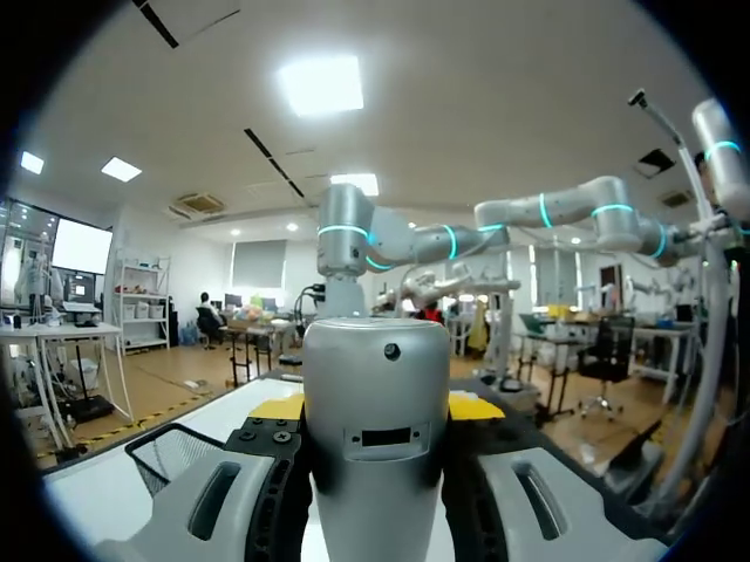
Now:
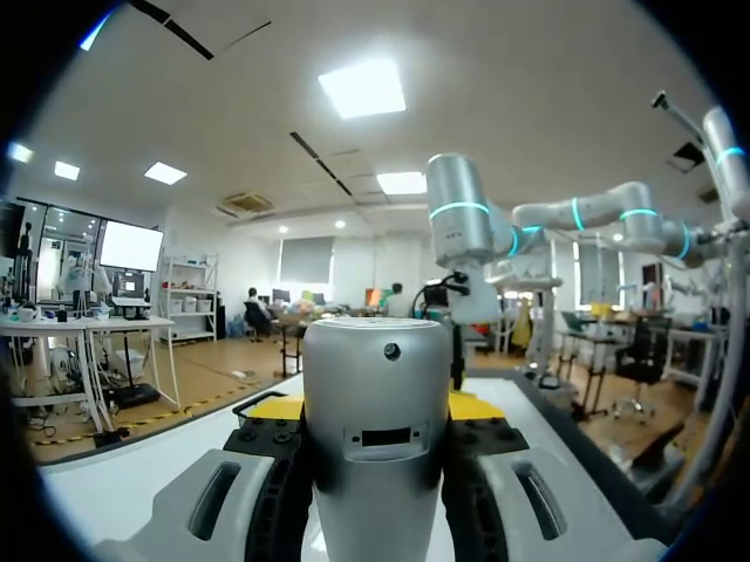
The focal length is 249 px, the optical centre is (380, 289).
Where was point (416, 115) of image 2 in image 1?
[374, 114]
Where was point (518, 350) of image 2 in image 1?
[475, 353]
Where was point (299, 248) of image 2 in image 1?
[251, 252]
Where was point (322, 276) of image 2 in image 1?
[275, 281]
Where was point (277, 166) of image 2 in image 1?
[230, 165]
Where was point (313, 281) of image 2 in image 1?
[266, 286]
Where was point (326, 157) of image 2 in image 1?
[279, 156]
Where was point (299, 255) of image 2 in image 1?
[251, 259]
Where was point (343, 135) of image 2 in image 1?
[298, 133]
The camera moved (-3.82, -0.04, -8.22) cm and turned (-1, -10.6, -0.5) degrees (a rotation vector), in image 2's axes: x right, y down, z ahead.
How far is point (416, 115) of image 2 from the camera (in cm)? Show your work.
In image 1: (374, 114)
Lens distortion: too large to triangulate
Estimated depth ~ 185.6 cm
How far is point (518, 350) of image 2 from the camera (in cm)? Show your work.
In image 1: (475, 353)
Lens distortion: too large to triangulate
Estimated depth ~ 404.1 cm
